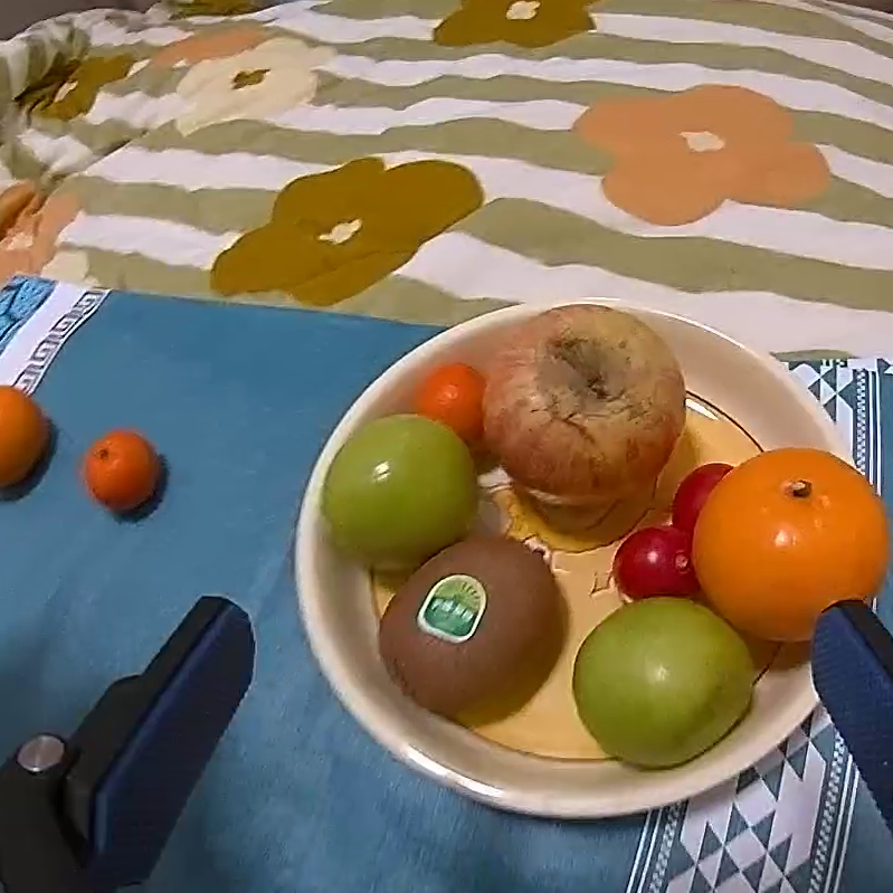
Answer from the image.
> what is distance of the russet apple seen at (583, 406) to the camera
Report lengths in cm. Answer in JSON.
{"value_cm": 21.8}
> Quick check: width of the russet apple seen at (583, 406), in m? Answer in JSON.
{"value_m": 0.067}
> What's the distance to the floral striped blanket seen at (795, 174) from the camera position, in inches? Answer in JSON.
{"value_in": 26.4}
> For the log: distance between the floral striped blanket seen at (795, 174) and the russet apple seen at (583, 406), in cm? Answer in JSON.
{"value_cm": 58.8}
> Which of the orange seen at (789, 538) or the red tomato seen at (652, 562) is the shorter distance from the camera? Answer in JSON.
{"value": "orange"}
